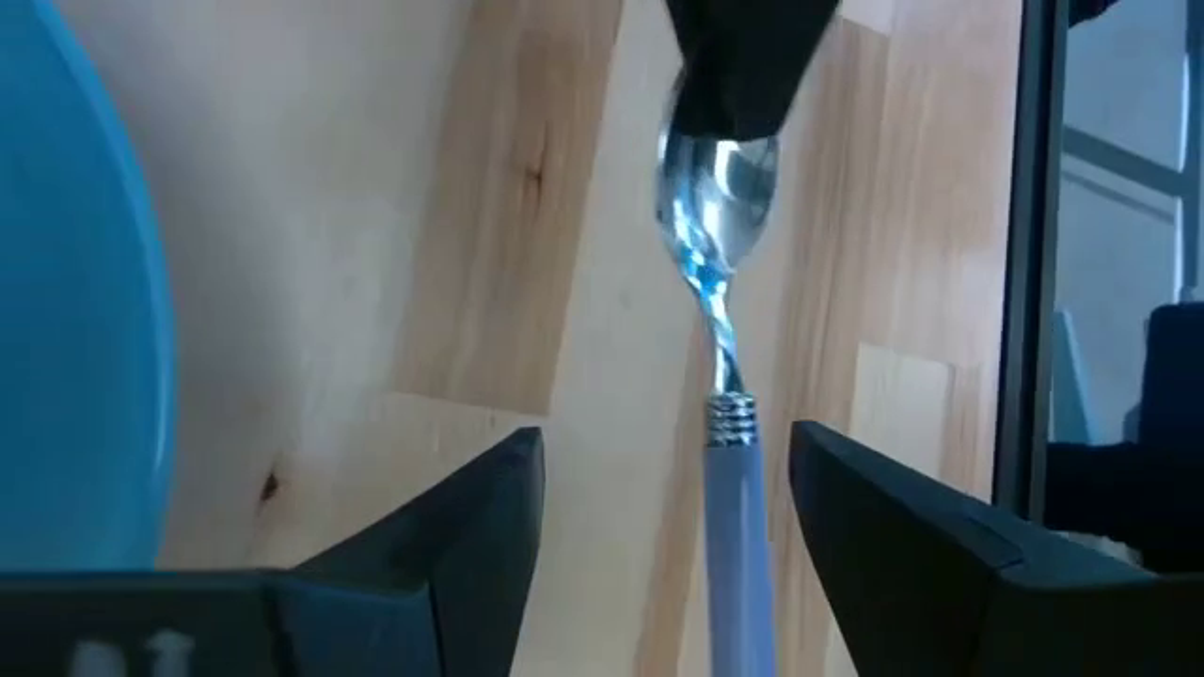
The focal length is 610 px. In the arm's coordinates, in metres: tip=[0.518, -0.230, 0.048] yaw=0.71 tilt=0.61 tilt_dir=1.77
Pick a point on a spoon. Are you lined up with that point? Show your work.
Spoon: at (717, 172)
Spot straight below the gripper: (593, 452)
Error right in the image ≈ 0.011 m
Error up in the image ≈ 0.054 m
Image right, in the arm's axes = (cos(yaw), sin(yaw)) = (cos(0.71), sin(0.71)) = (0.758, 0.652)
Image up, in the arm's axes = (-sin(yaw), cos(yaw)) = (-0.652, 0.758)
Move = error right × image right + error up × image up = 0.011 × (0.758, 0.652) + 0.054 × (-0.652, 0.758) = (-0.027, 0.048) m
New position = tip + move = (0.518, -0.230) + (-0.027, 0.048) = (0.491, -0.182) m
Distance to move = √((-0.027)² + 0.048²) = 0.055 m
Lined up (within 0.02 m)? 0.055 ≥ 0.02, so no
